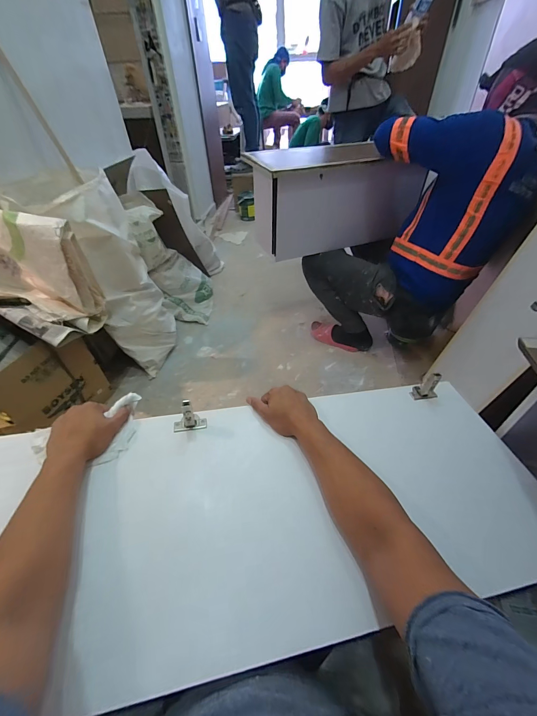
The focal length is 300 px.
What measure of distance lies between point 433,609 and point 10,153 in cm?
154.7

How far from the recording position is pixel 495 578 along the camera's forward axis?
43.6cm

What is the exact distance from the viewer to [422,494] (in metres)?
0.535

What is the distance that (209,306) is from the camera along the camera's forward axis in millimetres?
1719

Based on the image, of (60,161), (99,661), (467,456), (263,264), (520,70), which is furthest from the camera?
(263,264)

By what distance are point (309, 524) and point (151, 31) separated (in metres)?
2.702

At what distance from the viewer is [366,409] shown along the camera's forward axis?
2.166ft

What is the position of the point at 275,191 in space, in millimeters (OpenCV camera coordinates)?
(26, -571, 1035)

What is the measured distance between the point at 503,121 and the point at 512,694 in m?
1.162

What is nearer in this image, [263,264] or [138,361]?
[138,361]

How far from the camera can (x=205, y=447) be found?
1.813ft

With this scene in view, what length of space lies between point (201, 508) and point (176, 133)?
8.420 ft

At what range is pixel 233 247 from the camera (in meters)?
2.292

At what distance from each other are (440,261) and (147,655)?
1.224 m

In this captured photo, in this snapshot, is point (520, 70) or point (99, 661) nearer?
point (99, 661)

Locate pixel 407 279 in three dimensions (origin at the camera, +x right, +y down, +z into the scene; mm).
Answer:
(516, -292, 1117)

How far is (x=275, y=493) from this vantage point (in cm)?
49.6

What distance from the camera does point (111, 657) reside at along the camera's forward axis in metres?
0.342

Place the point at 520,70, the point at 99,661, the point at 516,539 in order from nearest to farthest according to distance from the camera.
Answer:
1. the point at 99,661
2. the point at 516,539
3. the point at 520,70

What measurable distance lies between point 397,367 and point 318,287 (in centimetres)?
51.5

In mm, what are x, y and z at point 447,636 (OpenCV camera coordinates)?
(151, 235, 253)

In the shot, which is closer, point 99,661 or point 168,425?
point 99,661

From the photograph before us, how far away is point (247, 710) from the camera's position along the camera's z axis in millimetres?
301
